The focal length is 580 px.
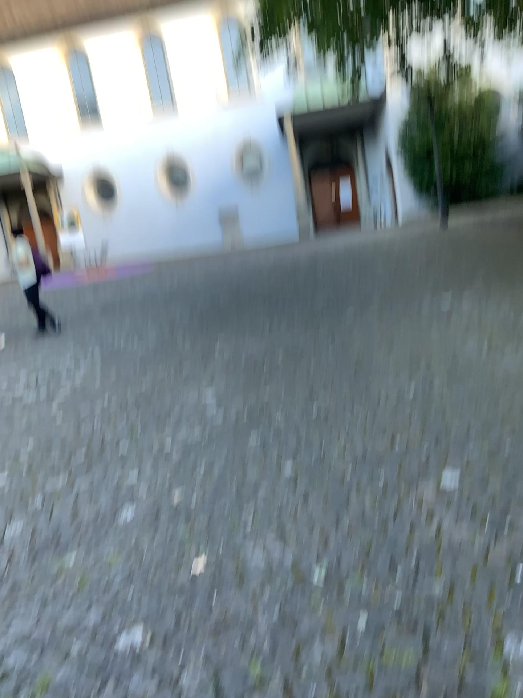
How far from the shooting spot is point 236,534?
2156 mm

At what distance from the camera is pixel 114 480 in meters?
2.83

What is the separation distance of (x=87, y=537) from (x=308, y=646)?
1.16m

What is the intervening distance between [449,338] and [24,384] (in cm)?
326

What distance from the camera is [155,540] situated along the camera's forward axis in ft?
7.34

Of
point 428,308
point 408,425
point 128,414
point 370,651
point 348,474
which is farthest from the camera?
point 428,308

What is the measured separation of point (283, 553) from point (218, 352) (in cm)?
269

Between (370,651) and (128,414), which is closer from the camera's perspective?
(370,651)

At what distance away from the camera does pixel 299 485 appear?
2.41 meters

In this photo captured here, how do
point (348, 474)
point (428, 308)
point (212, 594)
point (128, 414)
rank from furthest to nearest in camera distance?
point (428, 308) → point (128, 414) → point (348, 474) → point (212, 594)

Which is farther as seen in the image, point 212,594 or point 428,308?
point 428,308

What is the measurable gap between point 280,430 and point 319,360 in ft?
3.47

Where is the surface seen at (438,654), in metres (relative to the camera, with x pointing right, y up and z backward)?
(0.45, -0.78, -1.46)

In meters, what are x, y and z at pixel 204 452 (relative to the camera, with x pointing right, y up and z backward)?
(-0.28, -0.55, -2.91)

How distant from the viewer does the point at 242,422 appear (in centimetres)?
317

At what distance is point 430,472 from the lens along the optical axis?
231cm

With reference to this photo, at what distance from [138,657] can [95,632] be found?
0.22 metres

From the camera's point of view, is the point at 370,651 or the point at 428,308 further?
the point at 428,308

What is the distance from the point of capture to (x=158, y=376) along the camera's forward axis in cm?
425

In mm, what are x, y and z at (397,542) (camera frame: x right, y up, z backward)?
(451, -660, -1915)

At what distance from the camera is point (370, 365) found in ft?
11.9

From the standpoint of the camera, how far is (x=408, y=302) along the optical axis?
4859 mm

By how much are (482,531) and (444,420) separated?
2.89 feet
